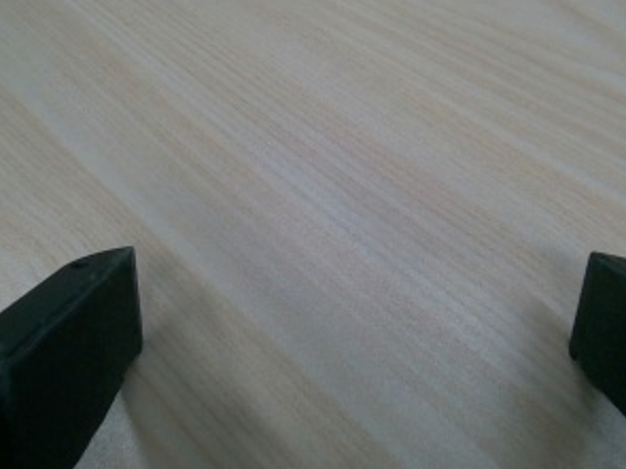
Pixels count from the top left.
(1) The tabletop at pixel (338, 136) — depth?
Solution: 12 cm
(2) For this image, is pixel (200, 71) less than 30 cm away from the camera?
Solution: yes
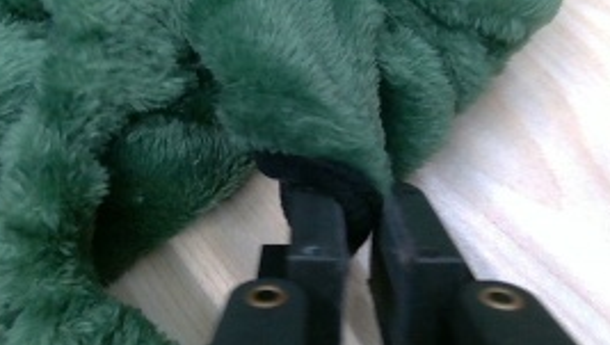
(3) Pixel (586, 33) — depth?
Solution: 15 cm
(4) For this image, is the black cuff at pixel (323, 174) less than 17 cm away from the camera?
Solution: yes
